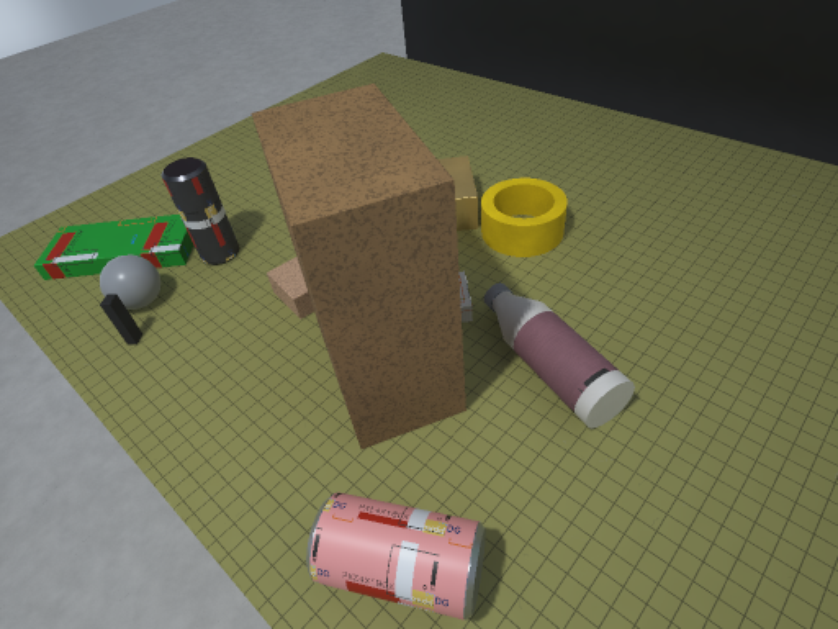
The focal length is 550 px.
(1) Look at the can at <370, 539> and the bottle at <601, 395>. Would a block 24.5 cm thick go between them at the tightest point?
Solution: No
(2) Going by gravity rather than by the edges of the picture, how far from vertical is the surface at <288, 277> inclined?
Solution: 89°
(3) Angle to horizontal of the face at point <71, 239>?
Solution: 0°
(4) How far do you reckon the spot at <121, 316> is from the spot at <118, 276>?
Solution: 5.6 cm
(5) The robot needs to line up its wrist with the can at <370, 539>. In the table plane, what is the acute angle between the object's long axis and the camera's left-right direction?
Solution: 14°
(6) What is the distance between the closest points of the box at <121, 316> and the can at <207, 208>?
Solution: 12.9 cm
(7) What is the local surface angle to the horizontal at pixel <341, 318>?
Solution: 90°
